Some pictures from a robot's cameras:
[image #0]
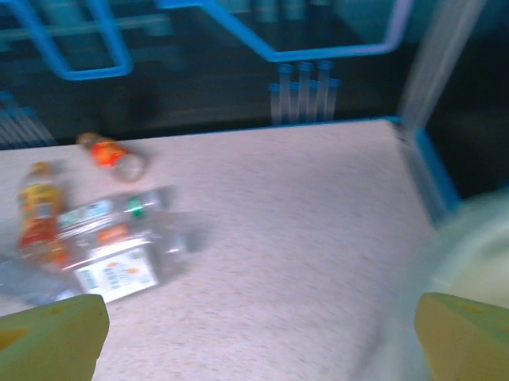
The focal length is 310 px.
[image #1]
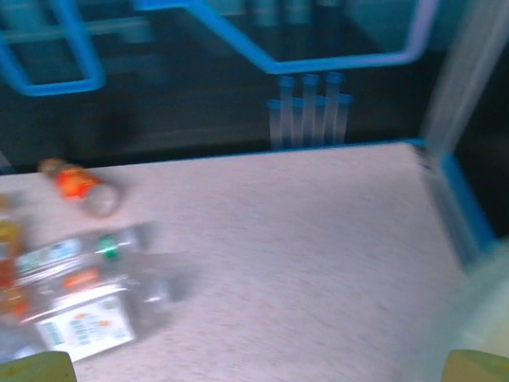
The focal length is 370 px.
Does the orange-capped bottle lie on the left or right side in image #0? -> left
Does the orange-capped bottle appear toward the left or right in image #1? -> left
